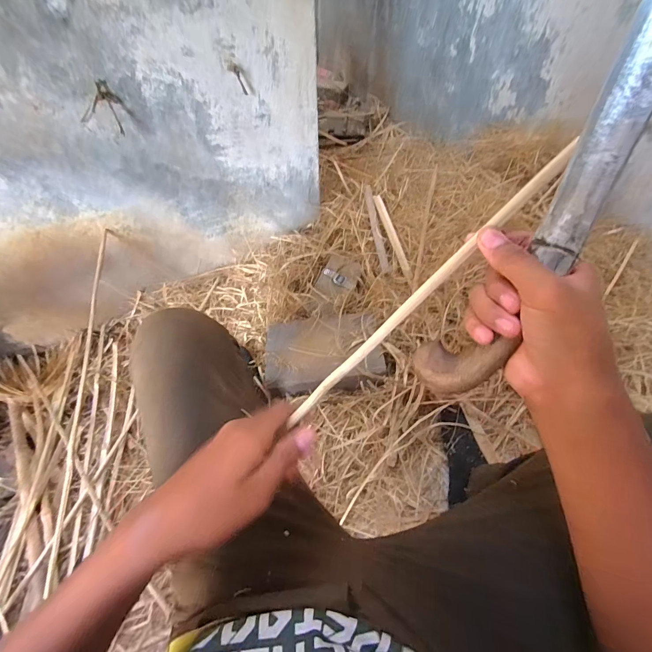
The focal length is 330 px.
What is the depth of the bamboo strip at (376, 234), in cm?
104.3
